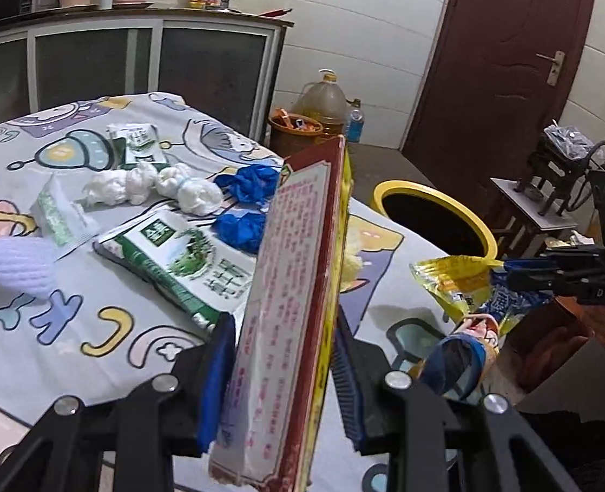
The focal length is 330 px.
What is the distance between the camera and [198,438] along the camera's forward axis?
0.196ft

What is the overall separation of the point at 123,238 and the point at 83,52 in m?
1.250

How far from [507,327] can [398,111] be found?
7.372ft

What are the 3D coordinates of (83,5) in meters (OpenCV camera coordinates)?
(-1.032, -1.161, 1.019)

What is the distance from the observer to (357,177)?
1.825m

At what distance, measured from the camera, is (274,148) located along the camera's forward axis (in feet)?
5.122

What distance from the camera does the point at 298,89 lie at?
1892 millimetres

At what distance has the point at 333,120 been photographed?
1.857m

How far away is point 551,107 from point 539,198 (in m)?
0.518

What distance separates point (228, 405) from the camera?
8.1cm

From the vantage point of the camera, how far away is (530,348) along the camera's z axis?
3.290 ft

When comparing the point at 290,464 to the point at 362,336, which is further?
the point at 362,336

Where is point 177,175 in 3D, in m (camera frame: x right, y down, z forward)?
(-0.142, -0.081, 0.355)

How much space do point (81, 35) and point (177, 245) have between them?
1.277 m

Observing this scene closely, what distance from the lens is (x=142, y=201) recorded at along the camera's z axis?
349mm

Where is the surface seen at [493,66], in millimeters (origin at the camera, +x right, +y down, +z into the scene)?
(1090, -986, 1439)

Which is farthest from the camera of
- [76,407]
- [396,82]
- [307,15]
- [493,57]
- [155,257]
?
[396,82]

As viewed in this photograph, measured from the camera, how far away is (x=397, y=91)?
2.064m

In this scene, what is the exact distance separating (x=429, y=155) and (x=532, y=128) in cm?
84.5

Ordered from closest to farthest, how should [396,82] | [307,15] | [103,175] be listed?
[103,175] → [307,15] → [396,82]

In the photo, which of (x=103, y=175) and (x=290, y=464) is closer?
(x=290, y=464)

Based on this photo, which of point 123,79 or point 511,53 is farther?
point 511,53

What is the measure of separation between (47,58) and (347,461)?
5.164ft
